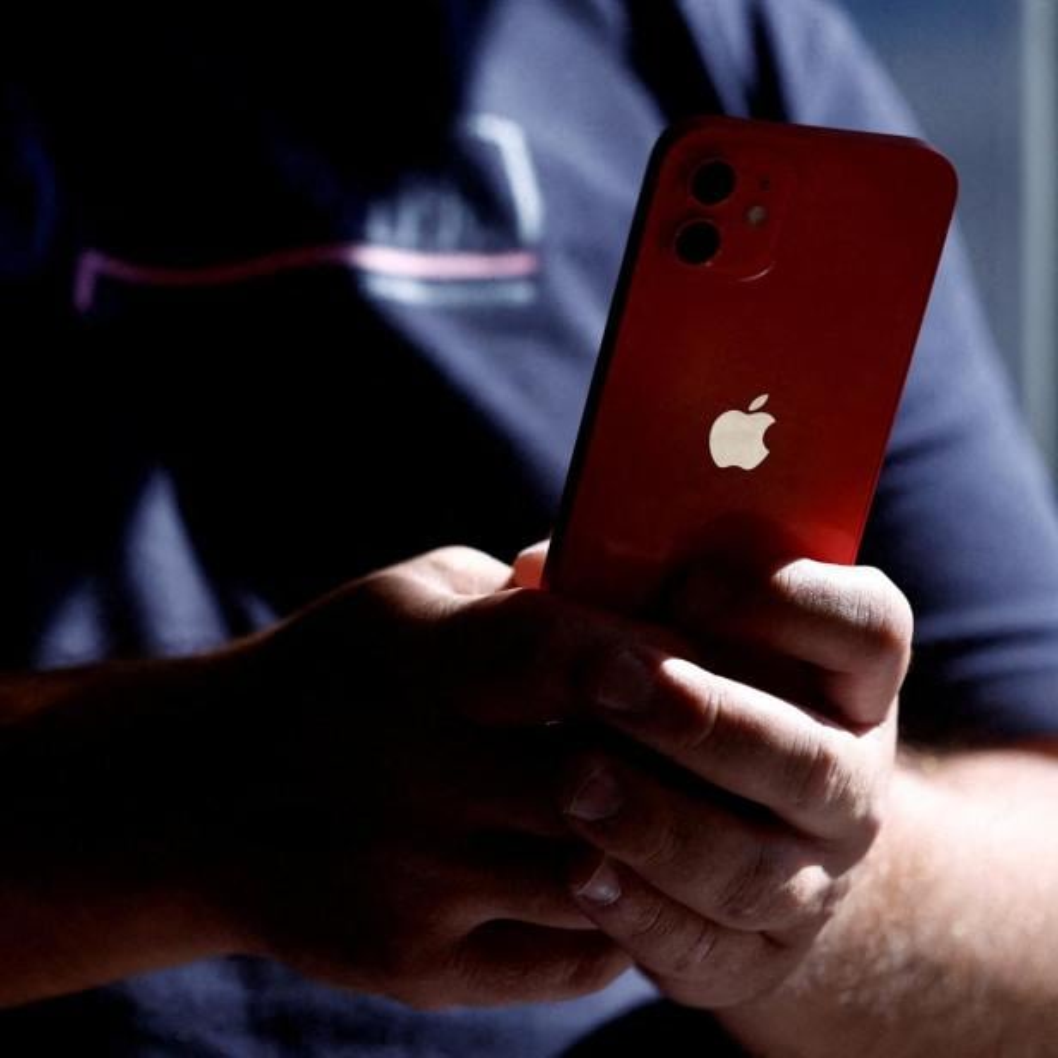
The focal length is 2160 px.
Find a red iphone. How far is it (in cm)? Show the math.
Position in the image: (751, 354)
Edge pixels: (624, 608), (857, 134)
Apparent span = √((857 − 624)² + (608 − 134)²) = 528 px
True span ≈ 12.8 cm
Depth = focal length × true span / apparent span = 2160 × 12.8 / 528 = 52.4 cm
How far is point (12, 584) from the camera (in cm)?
65.5
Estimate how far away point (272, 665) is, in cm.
54.2
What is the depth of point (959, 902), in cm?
61.8
